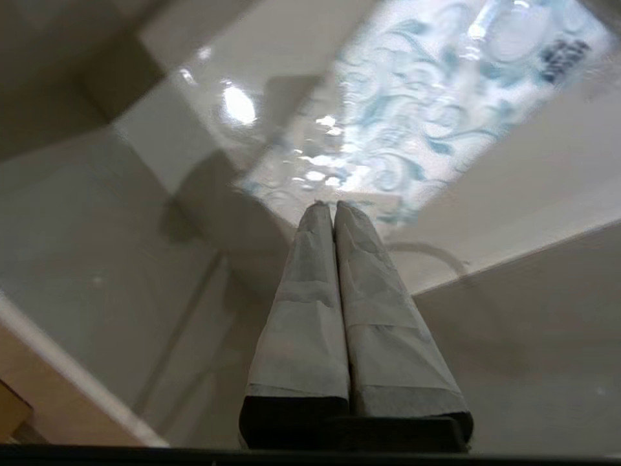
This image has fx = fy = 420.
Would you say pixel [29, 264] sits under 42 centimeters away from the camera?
yes
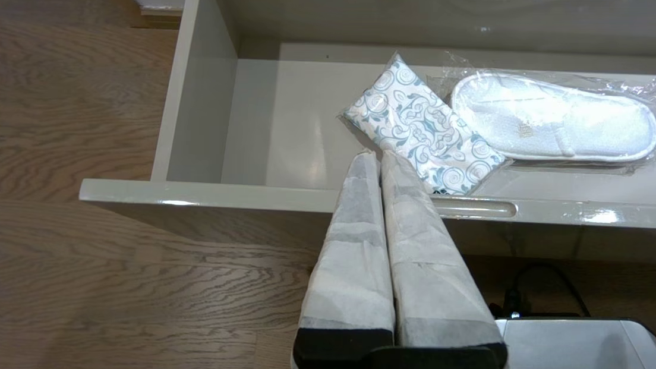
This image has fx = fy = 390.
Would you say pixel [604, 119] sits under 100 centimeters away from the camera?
yes
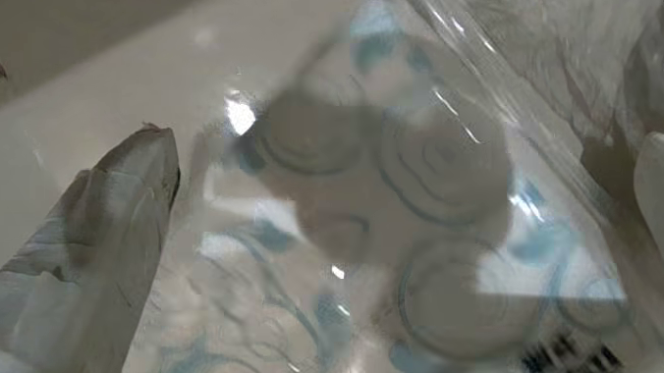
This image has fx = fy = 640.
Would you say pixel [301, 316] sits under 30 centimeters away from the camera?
yes
